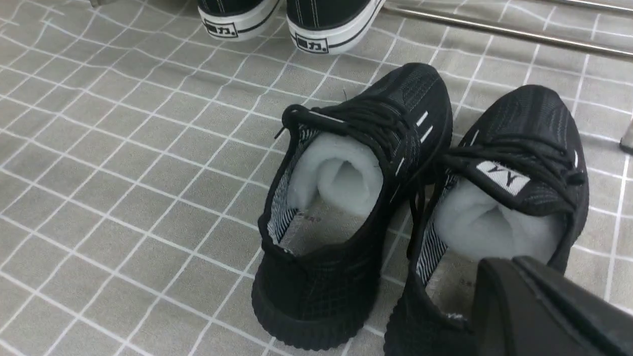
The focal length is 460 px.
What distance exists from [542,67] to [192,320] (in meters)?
0.386

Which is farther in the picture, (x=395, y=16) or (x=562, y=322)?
(x=395, y=16)

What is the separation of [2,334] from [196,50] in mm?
343

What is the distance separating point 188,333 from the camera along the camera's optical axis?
323 millimetres

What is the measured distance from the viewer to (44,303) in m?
0.357

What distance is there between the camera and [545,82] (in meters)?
0.425

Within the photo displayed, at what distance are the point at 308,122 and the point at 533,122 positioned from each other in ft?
0.526

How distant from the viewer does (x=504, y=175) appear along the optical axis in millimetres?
243

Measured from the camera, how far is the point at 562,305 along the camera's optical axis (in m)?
0.087

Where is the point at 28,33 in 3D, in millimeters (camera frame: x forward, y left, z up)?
(617, 380, 191)

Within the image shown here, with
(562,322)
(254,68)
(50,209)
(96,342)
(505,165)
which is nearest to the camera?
(562,322)

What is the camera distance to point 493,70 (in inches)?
17.55

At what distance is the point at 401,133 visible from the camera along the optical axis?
311mm

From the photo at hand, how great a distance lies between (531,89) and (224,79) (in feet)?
0.997

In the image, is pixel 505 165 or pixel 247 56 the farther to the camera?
pixel 247 56

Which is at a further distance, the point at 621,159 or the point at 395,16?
the point at 395,16

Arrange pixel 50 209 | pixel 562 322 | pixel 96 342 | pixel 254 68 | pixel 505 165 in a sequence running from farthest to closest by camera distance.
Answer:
pixel 254 68, pixel 50 209, pixel 96 342, pixel 505 165, pixel 562 322

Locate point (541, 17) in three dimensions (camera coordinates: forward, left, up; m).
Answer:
(0.484, -0.238, 0.170)

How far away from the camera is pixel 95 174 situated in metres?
0.436

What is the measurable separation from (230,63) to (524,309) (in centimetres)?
47.4

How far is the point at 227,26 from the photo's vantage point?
0.416 m

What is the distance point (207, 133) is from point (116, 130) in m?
0.099

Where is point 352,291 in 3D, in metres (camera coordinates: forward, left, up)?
(0.276, -0.022, -0.069)
